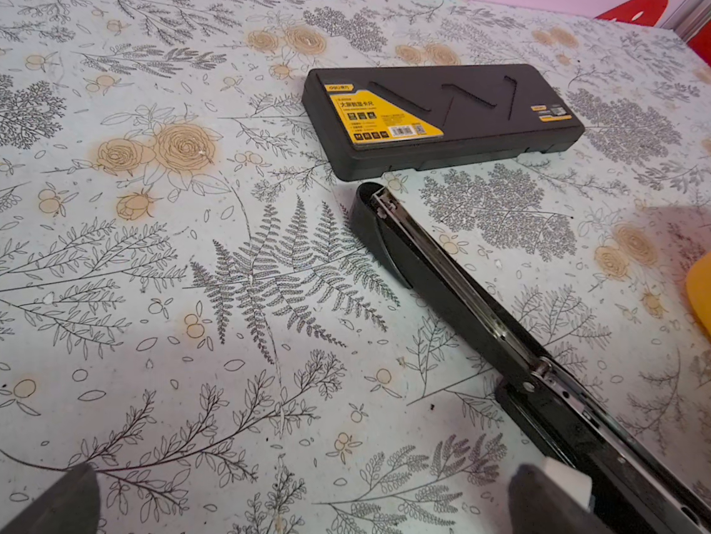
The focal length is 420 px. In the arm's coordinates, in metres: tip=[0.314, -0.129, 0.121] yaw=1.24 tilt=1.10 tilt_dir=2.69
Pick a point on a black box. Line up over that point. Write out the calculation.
Black box: at (414, 116)
Going straight down, the gripper lands at: (246, 529)
Error right in the picture ≈ 0.108 m
Error up in the picture ≈ 0.249 m
Picture right, in the arm's axes = (cos(yaw), sin(yaw)) = (cos(1.24), sin(1.24)) = (0.325, 0.946)
Picture up, in the arm's axes = (-sin(yaw), cos(yaw)) = (-0.946, 0.325)
Move = error right · picture right + error up · picture up = 0.108 · (0.325, 0.946) + 0.249 · (-0.946, 0.325) = (-0.200, 0.183) m
Goal = tip + move = (0.314, -0.129) + (-0.200, 0.183) = (0.114, 0.054) m
Distance to move = √((-0.200)² + 0.183²) = 0.271 m
Lined up to begin with (within 0.02 m)? 0.271 ≥ 0.02, so no
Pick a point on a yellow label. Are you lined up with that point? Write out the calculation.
Yellow label: at (376, 122)
Going straight down, the gripper lands at: (246, 529)
Error right in the picture ≈ 0.075 m
Error up in the picture ≈ 0.234 m
Picture right, in the arm's axes = (cos(yaw), sin(yaw)) = (cos(1.24), sin(1.24)) = (0.325, 0.946)
Picture up, in the arm's axes = (-sin(yaw), cos(yaw)) = (-0.946, 0.325)
Move = error right · picture right + error up · picture up = 0.075 · (0.325, 0.946) + 0.234 · (-0.946, 0.325) = (-0.197, 0.147) m
Goal = tip + move = (0.314, -0.129) + (-0.197, 0.147) = (0.117, 0.018) m
Distance to move = √((-0.197)² + 0.147²) = 0.246 m
Lined up (within 0.02 m)? 0.246 ≥ 0.02, so no
